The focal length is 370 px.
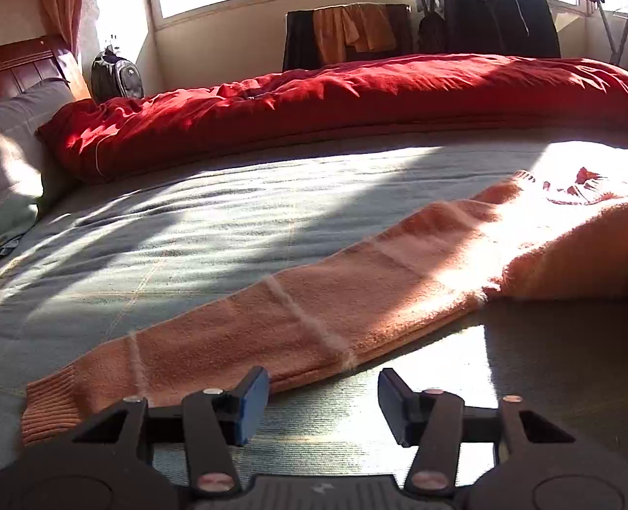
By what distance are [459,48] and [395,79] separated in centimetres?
96.2

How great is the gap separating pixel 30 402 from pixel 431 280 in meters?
0.371

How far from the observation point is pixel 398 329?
0.832 ft

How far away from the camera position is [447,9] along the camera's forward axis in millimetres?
1321

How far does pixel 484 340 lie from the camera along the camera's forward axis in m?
0.245

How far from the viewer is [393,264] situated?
330mm

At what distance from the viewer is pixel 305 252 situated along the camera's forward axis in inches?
15.11

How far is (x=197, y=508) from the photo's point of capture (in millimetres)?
49

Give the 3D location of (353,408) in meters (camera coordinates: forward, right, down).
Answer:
(0.217, 0.025, 0.097)

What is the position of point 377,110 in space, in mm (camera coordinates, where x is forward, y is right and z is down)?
(706, 127, -300)

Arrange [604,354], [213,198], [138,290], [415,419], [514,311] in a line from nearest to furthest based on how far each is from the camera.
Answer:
[415,419] < [604,354] < [514,311] < [138,290] < [213,198]

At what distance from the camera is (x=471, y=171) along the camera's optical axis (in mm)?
519

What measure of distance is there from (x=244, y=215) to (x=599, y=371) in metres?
0.437

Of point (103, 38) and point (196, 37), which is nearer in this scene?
point (103, 38)

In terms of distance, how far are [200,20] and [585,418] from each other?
2613 millimetres

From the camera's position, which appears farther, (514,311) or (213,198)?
(213,198)

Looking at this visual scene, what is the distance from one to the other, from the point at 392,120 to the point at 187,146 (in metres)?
0.437

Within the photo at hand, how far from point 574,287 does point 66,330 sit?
0.487 m

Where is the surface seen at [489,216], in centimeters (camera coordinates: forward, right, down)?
(37.9, 19.7, -4.7)

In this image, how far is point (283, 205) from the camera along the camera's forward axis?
49.2 centimetres

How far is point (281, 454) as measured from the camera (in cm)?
19.4

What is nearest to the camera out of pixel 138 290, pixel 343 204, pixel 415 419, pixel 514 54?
pixel 415 419
